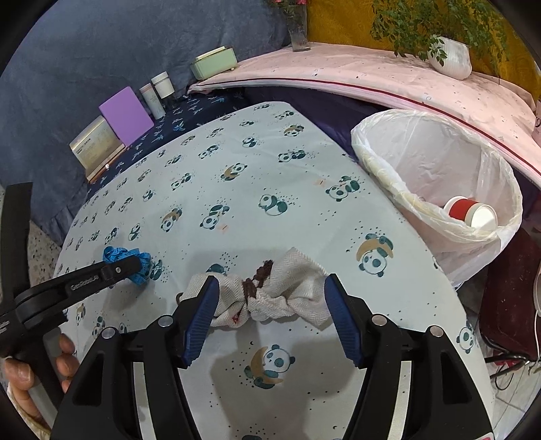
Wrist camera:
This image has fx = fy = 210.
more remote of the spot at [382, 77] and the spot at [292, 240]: The spot at [382, 77]
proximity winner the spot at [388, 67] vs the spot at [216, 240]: The spot at [216, 240]
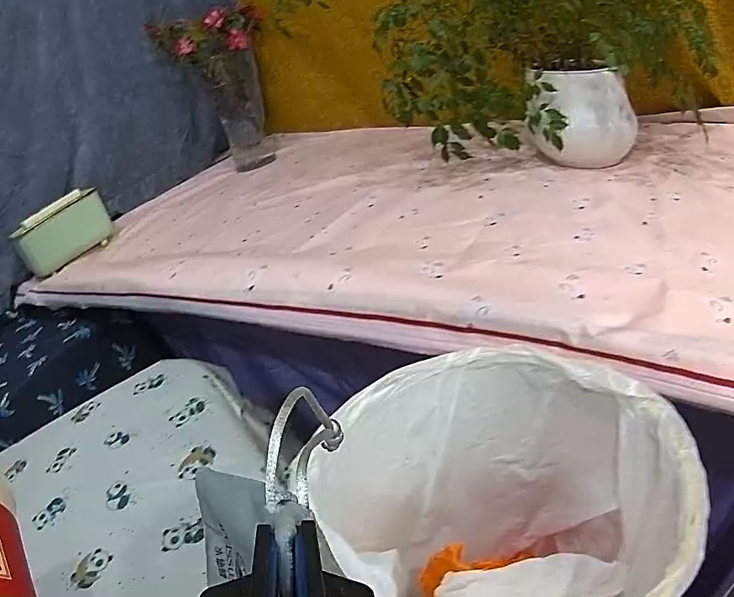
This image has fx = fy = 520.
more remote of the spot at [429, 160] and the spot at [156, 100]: The spot at [156, 100]
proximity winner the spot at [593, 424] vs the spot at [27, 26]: The spot at [593, 424]
